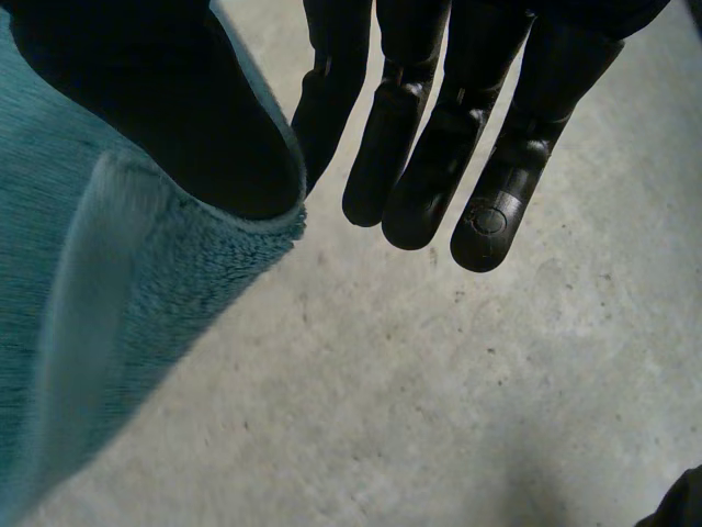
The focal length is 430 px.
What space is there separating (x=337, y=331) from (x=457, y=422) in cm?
22.8

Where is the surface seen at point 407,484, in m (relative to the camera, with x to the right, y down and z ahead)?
(0.081, 0.300, 0.573)

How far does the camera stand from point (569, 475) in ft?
2.251

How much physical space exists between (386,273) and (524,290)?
0.839ft

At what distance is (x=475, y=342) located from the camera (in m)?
0.647

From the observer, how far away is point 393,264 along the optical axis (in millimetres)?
607

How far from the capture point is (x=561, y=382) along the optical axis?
704 mm

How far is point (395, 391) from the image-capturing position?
0.583m

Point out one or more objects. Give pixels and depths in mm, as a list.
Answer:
- grey wall (440, 383): 614 mm

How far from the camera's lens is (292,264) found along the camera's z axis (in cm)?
55.0

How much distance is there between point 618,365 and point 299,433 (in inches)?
23.20

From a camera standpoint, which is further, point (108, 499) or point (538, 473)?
point (538, 473)

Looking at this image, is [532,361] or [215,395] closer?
[215,395]

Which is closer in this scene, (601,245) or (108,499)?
(108,499)

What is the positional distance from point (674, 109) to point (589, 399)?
2.156 ft

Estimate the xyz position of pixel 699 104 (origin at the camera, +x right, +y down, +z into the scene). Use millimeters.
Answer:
(782, -345, 951)

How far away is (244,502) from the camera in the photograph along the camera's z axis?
490mm

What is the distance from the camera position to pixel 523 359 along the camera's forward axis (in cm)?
68.0
